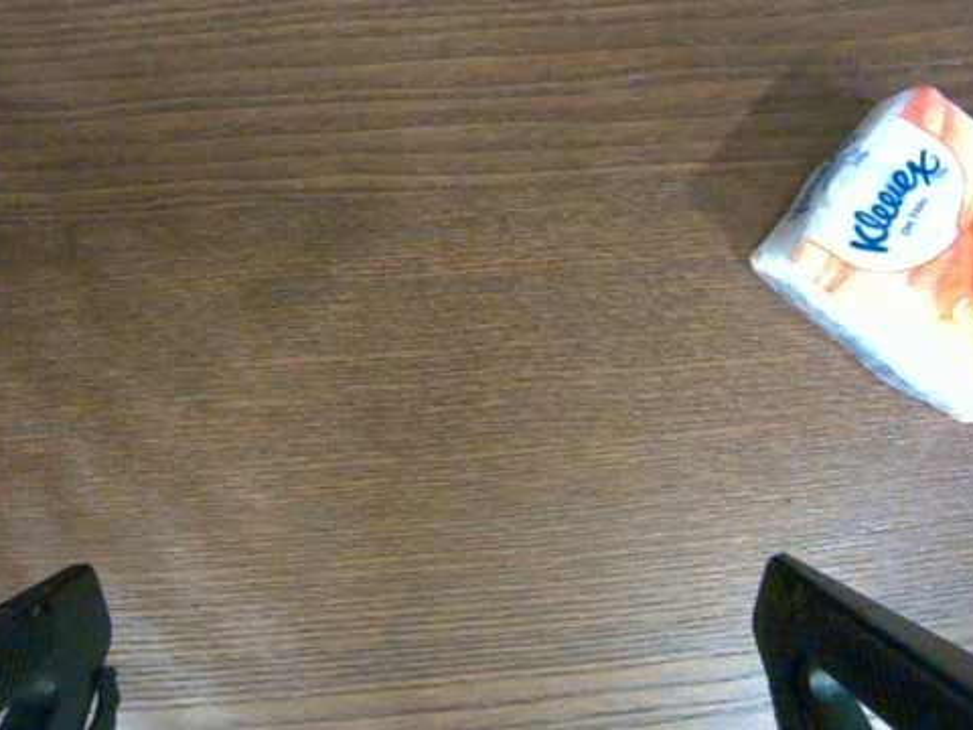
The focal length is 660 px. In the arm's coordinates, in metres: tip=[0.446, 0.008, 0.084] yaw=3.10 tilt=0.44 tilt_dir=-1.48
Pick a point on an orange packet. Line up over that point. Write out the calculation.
Orange packet: at (923, 250)
Where the gripper would land: (452, 479)
Error right in the picture ≈ 0.109 m
Error up in the picture ≈ 0.061 m
Picture right, in the arm's axes = (cos(yaw), sin(yaw)) = (cos(3.10), sin(3.10)) = (-0.999, 0.042)
Picture up, in the arm's axes = (-sin(yaw), cos(yaw)) = (-0.042, -0.999)
Move = error right * picture right + error up * picture up = 0.109 * (-0.999, 0.042) + 0.061 * (-0.042, -0.999) = (-0.111, -0.056) m
Goal = tip + move = (0.446, 0.008) + (-0.111, -0.056) = (0.335, -0.048) m
Distance to move = sqrt((-0.111)^2 + (-0.056)^2) = 0.124 m
Lined up already (within 0.02 m)? 0.124 >= 0.02, so no
